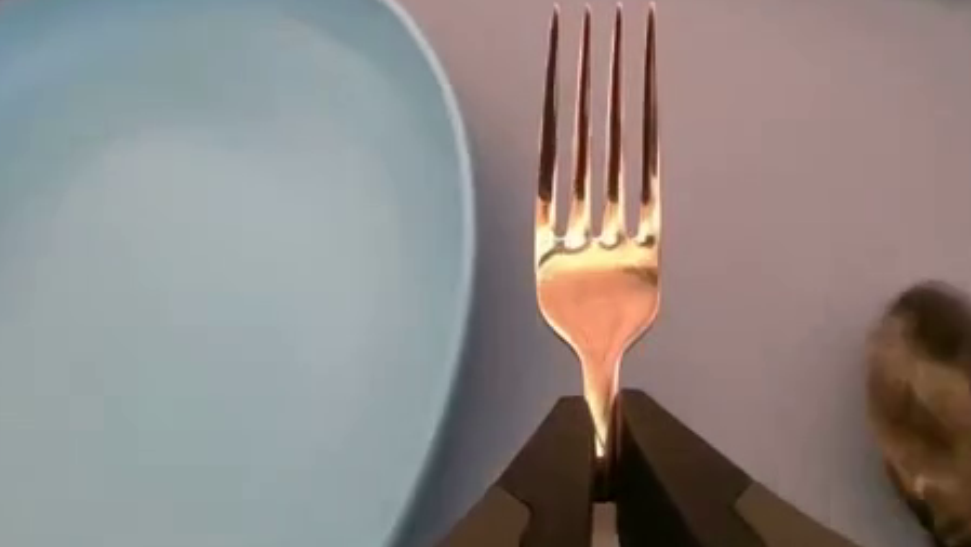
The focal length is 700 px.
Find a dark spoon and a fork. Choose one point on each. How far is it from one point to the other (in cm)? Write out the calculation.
Dark spoon: pixel (954, 411), depth: about 12.7 cm
Fork: pixel (593, 267), depth: about 11.5 cm
Gap in the image plane: about 7.2 cm
Depth gap = 12.7 - 11.5 = 1.2 cm
Distance = sqrt(gap in the image plane^2 + depth gap^2) = sqrt(7.2^2 + 1.2^2) = 7.3 cm
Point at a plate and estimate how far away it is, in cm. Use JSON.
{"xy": [152, 232], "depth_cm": 21.0}
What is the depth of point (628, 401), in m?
0.103
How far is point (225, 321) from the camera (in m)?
0.190
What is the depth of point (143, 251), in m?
0.208
